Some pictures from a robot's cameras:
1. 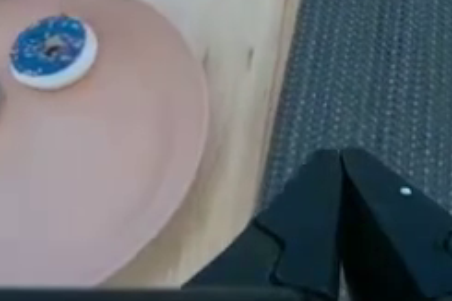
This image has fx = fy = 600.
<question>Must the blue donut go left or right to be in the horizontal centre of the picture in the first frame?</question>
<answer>Right</answer>
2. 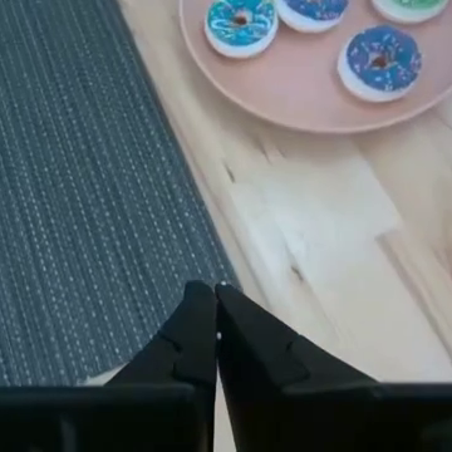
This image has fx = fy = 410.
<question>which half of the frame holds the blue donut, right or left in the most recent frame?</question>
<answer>Right</answer>
